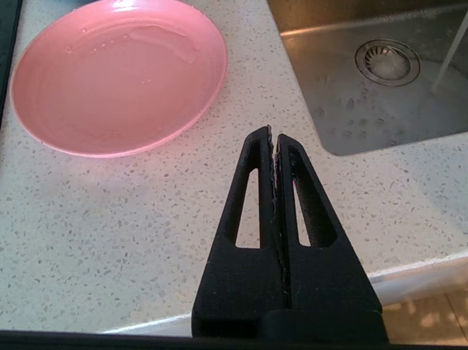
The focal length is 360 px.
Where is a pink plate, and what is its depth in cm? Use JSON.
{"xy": [117, 81], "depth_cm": 36.3}
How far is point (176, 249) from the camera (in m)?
0.269
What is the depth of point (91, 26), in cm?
39.1
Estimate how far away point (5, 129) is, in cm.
34.3
